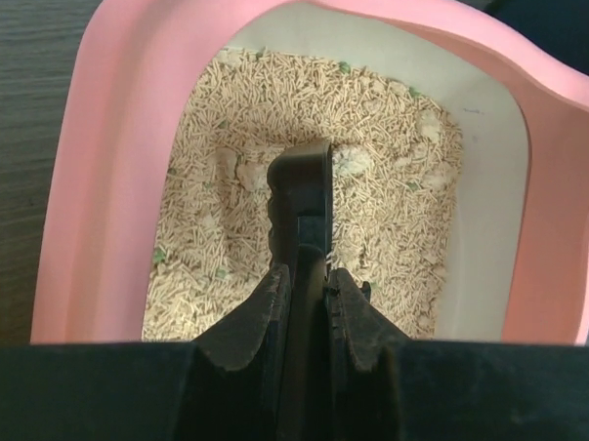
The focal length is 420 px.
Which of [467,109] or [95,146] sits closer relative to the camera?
[95,146]

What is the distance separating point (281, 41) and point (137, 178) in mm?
162

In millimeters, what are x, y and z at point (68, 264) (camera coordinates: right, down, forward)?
(-91, 18, 174)

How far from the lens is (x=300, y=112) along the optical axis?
27.2cm

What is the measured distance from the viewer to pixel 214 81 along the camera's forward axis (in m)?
0.25

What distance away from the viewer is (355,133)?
0.29 m

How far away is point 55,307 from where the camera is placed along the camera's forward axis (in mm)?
174

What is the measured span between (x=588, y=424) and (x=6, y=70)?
0.928ft

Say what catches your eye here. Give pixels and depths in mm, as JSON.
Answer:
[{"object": "scoop", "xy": [302, 197], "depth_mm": 176}, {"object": "litter", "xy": [222, 241], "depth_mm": 264}]

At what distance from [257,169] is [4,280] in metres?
0.16

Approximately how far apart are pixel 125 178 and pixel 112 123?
0.073 ft

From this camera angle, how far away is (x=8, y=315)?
0.25 meters

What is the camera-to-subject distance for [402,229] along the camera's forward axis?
314mm

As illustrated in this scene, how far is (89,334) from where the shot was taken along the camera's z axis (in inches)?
5.15

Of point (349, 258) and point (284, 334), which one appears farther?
point (349, 258)

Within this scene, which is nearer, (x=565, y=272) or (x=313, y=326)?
(x=313, y=326)

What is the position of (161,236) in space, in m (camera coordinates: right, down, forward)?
(-0.078, 0.010, 0.251)

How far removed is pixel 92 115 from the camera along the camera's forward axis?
166 millimetres
